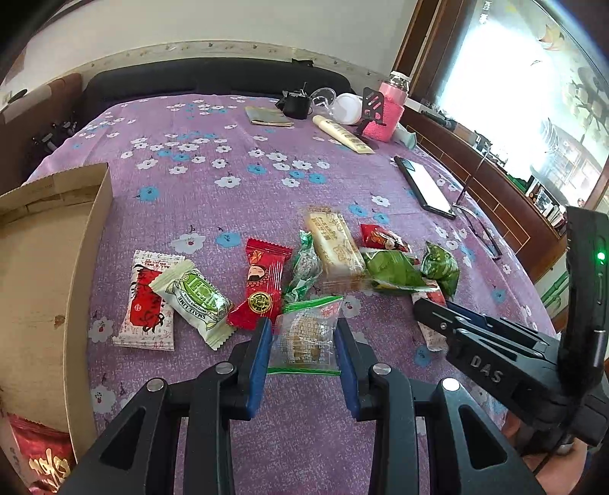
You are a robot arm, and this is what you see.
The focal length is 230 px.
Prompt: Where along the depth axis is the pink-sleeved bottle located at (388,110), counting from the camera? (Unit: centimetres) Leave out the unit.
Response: 41.8

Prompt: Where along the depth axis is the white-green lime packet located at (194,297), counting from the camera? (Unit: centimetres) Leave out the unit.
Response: 12.1

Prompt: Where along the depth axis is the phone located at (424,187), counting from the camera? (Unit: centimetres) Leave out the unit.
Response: 34.7

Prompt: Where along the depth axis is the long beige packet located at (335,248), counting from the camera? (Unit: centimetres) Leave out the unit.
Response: 19.0

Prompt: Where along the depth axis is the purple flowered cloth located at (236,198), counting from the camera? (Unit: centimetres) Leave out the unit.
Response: 21.7

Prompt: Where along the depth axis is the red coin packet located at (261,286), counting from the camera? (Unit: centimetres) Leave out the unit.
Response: 14.1

